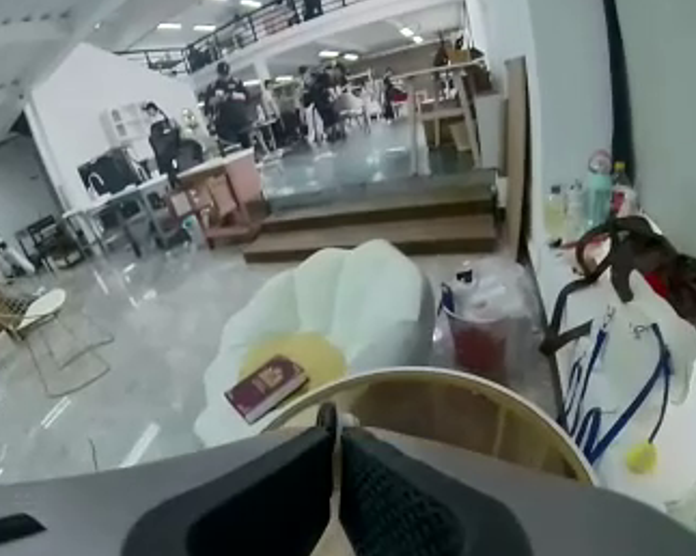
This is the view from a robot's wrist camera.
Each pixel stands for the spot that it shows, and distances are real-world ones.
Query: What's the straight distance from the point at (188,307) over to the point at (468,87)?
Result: 2.5 meters
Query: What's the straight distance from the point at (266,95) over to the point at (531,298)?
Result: 4.7 meters
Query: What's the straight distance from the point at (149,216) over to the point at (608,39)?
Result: 3.8 meters
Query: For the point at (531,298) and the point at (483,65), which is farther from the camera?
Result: the point at (483,65)
